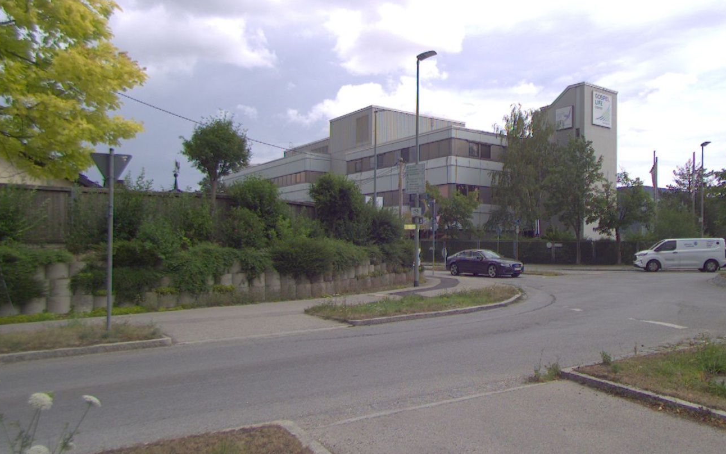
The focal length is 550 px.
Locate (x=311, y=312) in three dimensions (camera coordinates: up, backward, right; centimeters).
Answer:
(-172, -1165, -105)

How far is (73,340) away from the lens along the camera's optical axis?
8.10 metres

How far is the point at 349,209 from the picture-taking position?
74.5 feet

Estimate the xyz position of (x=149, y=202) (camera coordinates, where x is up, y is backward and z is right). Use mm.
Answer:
(659, -16315, -5973)

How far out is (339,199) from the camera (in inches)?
834

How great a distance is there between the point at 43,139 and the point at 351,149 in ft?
205

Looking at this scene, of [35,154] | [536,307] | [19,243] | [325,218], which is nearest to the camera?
[35,154]

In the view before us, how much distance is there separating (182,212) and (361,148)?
51956 mm

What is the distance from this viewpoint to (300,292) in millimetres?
16722

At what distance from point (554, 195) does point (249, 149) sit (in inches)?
1030

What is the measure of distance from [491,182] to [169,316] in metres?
43.4

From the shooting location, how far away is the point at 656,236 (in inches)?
1492

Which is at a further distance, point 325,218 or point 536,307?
point 325,218

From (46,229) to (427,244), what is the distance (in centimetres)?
4340

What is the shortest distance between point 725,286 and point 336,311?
42.3ft

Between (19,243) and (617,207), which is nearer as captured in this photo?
(19,243)

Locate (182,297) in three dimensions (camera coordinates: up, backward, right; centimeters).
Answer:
(-181, -1528, -475)

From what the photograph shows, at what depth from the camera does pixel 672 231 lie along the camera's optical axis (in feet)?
124

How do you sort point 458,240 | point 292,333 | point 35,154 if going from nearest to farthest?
point 292,333 < point 35,154 < point 458,240

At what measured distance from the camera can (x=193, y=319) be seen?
11251mm

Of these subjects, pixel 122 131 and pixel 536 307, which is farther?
pixel 536 307

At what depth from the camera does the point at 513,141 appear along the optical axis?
50344 millimetres

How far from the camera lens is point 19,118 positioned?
8.67 meters
